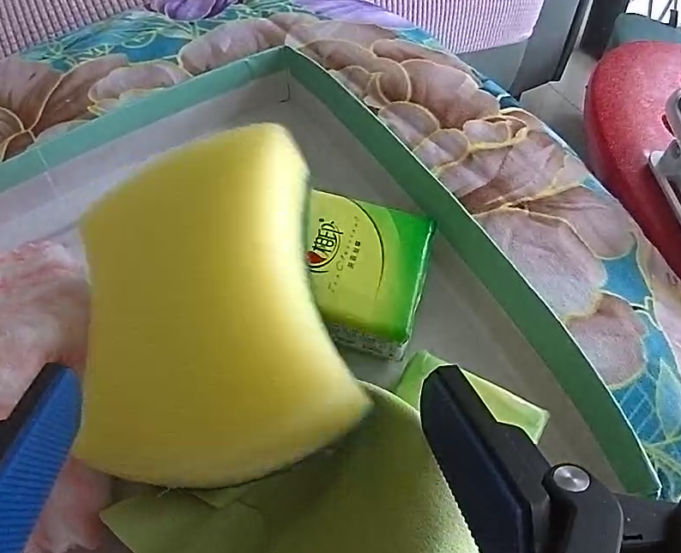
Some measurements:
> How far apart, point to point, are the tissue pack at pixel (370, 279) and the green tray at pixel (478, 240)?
4.0 cm
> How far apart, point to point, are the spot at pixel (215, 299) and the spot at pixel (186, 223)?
2.4 cm
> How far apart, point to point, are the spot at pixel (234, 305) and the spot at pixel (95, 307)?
4.7 cm
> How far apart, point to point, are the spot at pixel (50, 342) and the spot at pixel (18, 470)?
7.6 cm
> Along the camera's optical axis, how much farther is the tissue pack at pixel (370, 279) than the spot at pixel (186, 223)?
2.9 cm
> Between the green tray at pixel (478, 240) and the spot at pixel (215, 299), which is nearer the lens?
the spot at pixel (215, 299)
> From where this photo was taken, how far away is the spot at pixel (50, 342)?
14.1 cm
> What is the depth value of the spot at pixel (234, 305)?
12.3 cm
